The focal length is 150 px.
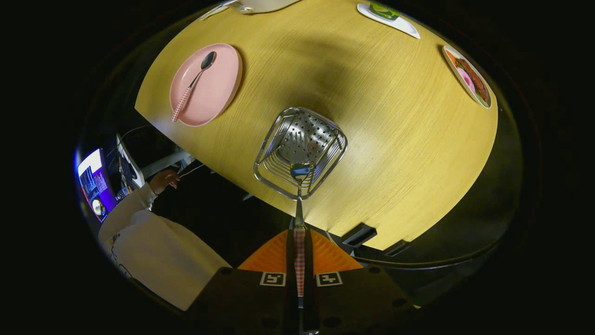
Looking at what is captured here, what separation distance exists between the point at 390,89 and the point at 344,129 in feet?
0.381

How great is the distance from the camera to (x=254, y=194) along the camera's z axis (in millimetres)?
327

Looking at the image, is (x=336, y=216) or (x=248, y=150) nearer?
(x=248, y=150)

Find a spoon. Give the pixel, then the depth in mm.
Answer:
(193, 86), 209 mm

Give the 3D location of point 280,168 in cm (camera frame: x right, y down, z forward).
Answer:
(-3.6, -1.0, 26.6)

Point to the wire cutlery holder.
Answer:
[317, 137]

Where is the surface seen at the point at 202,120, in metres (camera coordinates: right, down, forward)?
(-0.199, -0.123, 0.242)

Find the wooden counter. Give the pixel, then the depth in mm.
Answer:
[395, 116], 197 mm

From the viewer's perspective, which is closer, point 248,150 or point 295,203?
point 248,150

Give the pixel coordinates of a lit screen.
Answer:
[95,184]

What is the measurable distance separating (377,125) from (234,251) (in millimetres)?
402

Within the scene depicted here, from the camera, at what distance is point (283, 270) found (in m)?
0.075

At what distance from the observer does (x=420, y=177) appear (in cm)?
23.9

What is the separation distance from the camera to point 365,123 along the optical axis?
213 millimetres

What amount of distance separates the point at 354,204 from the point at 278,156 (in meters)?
0.186

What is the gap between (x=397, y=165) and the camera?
0.778 feet

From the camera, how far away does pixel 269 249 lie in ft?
0.335

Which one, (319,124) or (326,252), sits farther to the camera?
(319,124)

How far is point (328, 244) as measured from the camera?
0.364 feet

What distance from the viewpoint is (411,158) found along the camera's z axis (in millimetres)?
226

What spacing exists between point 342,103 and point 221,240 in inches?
15.50

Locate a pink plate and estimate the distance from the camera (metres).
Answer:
[212, 90], 0.215 metres
